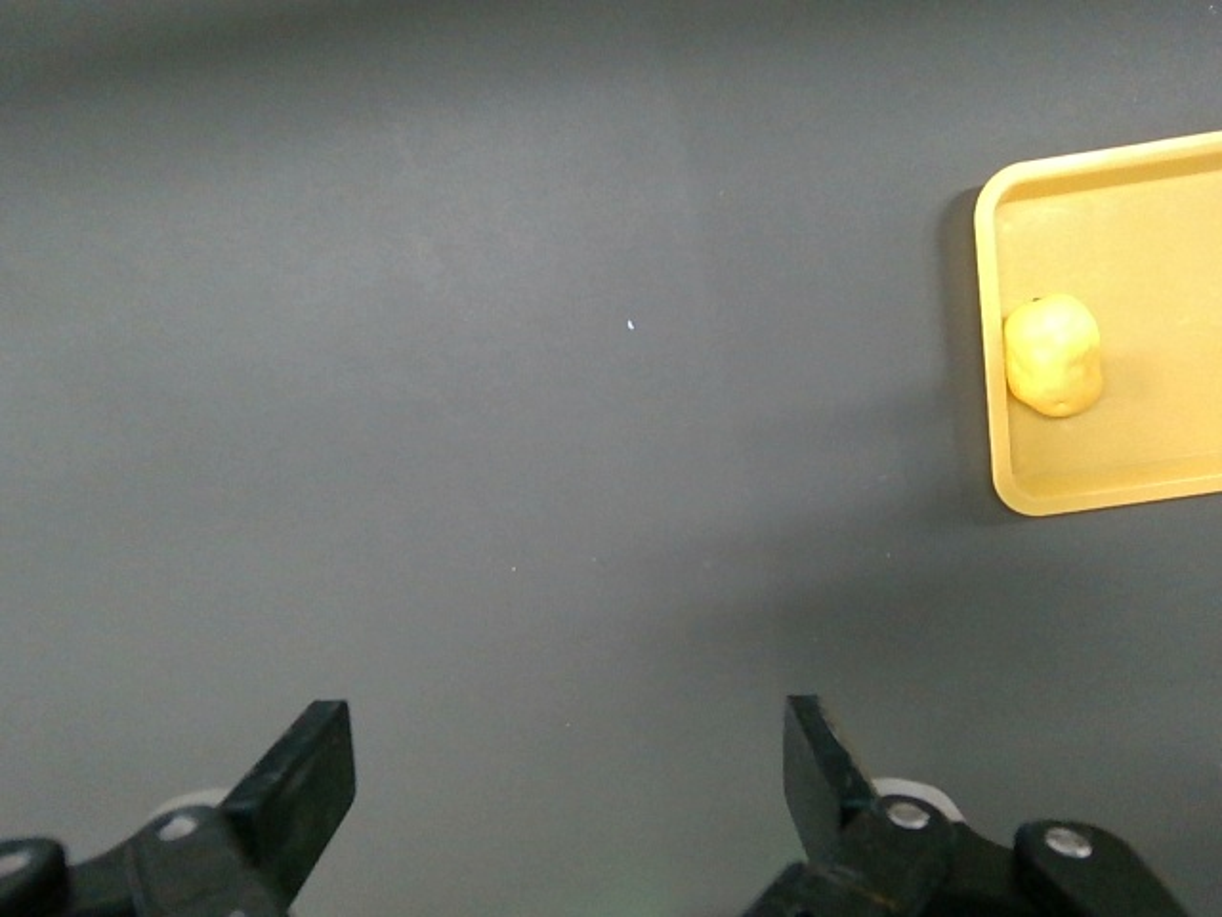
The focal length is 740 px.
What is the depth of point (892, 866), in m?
0.094
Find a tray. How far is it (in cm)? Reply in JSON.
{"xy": [1114, 228], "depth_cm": 55.7}
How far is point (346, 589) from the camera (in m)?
0.620
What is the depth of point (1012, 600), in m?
0.607
